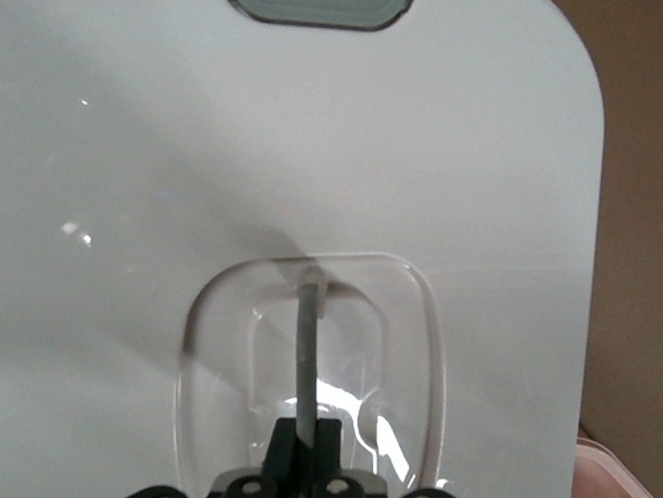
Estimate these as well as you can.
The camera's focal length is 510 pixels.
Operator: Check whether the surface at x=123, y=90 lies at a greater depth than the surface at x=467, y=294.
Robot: no
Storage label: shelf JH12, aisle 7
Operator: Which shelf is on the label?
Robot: The label says shelf JH12.
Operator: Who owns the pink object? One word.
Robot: Unknown
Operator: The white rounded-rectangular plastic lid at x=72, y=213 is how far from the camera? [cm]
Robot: Estimated at 16.0cm.
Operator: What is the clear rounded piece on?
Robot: The glossy white surface
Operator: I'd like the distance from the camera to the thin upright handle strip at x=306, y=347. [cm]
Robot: It's about 15.8cm away.
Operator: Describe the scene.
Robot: A glossy white surface with a rounded corner fills most of the view, with a grey-green piece at its top edge and a clear rounded piece with a thin grey strip near the bottom. Black gripper parts are at the bottom edge. A brown background and part of a pink object show at the right.
